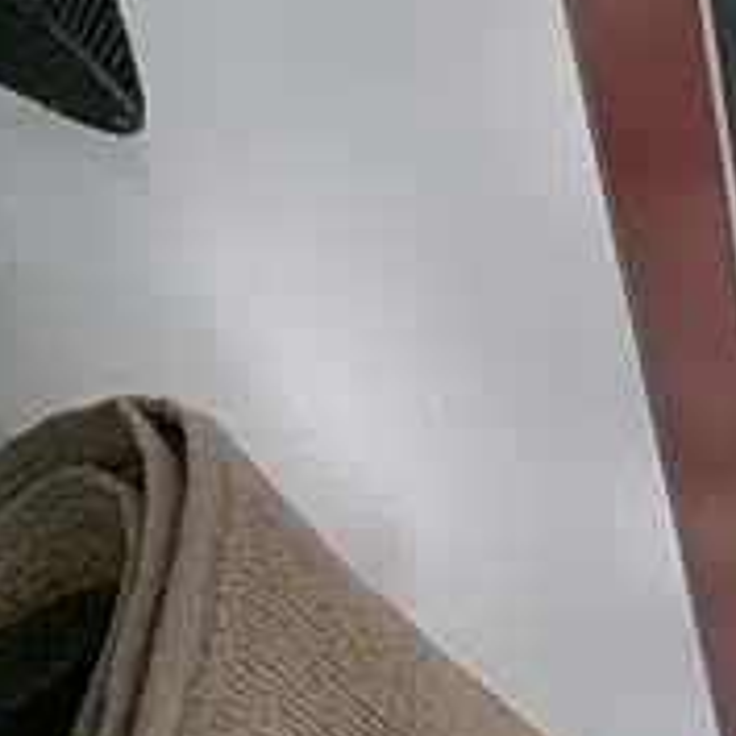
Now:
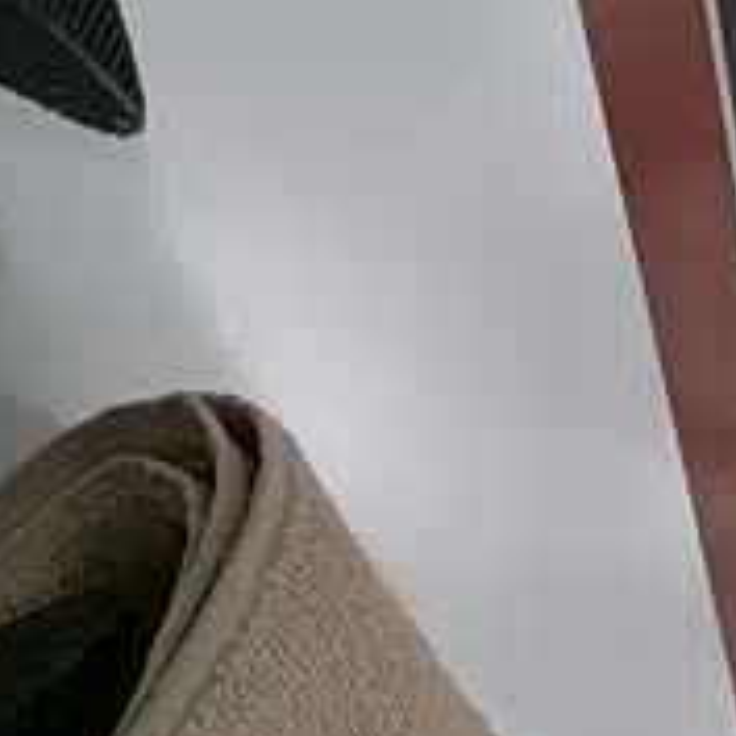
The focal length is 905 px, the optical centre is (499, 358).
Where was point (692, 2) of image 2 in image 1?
[690, 26]
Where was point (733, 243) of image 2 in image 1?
[727, 265]
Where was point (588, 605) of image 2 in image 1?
[571, 643]
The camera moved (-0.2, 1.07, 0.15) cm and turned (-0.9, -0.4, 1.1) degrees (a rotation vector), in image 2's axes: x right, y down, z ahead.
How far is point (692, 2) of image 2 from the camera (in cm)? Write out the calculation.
Same point in image 1: (690, 26)
Lens distortion: small
Corrected for the turn = (690, 26) rotated by (0.9, 0.4, -1.1) degrees = (691, 6)
Shift in y = 6 - 2 = 4 px, too small to triangulate
Depth by eye ~ 272.5 cm
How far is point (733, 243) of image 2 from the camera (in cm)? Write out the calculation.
Same point in image 1: (727, 265)
Lens distortion: small
Corrected for the turn = (727, 265) rotated by (0.9, 0.4, -1.1) degrees = (732, 246)
Shift in y = 246 - 243 = 3 px, too small to triangulate
Depth by eye ~ 313.5 cm
